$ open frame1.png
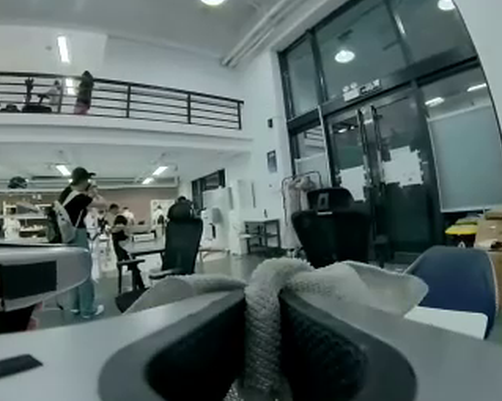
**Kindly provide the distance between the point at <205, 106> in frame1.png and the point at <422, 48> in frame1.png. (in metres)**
Approximately 4.15 m.

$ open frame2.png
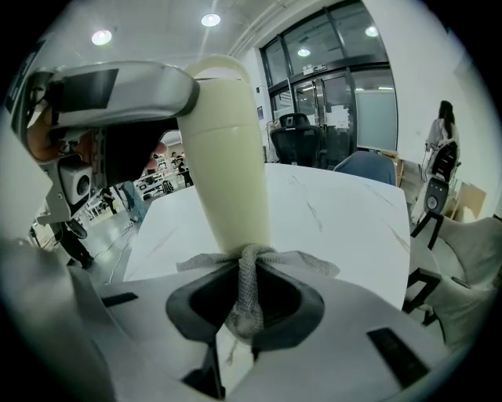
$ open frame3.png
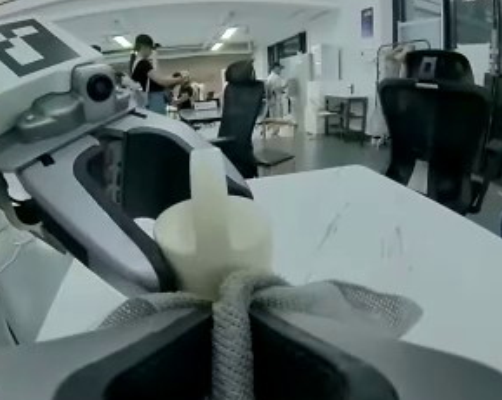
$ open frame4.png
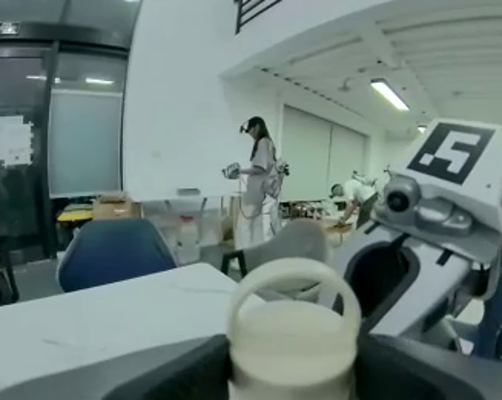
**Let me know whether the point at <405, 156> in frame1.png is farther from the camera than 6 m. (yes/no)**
No.

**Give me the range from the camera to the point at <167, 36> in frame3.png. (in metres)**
Approximately 4.34 m.

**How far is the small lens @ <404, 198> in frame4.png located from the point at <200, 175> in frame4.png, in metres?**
Approximately 3.11 m.

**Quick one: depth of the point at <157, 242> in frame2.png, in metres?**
Approximately 0.21 m.

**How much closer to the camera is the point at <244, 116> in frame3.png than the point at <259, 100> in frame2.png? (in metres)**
1.56 m.

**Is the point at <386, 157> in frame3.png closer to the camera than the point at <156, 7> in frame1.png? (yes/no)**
Yes.

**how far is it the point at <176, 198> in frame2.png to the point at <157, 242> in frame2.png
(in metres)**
Approximately 0.27 m.

